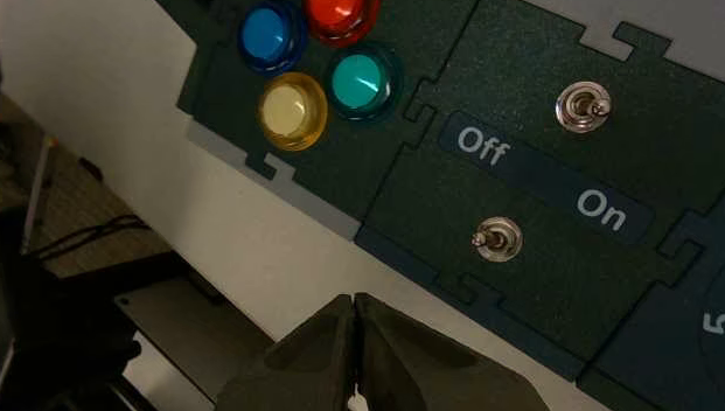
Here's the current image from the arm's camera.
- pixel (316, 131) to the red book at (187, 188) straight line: Red book not found.
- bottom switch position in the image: (496, 238)
